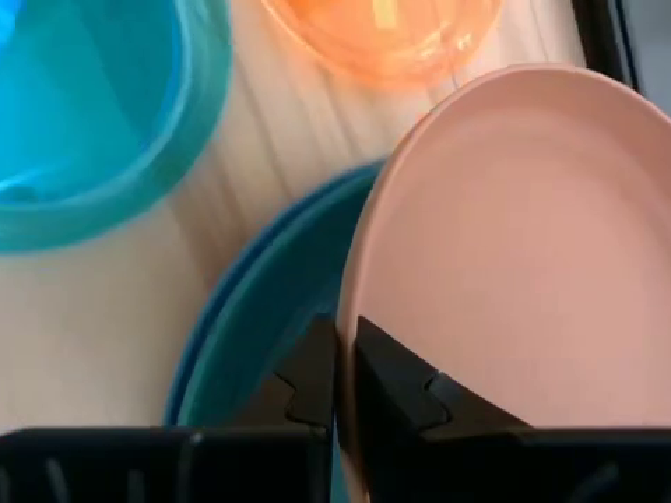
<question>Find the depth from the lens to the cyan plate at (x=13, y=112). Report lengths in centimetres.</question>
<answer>15.2 centimeters</answer>
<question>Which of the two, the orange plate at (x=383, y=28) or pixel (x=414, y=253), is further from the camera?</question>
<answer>The orange plate at (x=383, y=28)</answer>
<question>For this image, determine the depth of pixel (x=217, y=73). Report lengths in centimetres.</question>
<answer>18.5 centimeters</answer>
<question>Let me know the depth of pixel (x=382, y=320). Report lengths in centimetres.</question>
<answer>12.9 centimeters</answer>
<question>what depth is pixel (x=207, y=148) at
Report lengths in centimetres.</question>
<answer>18.6 centimeters</answer>
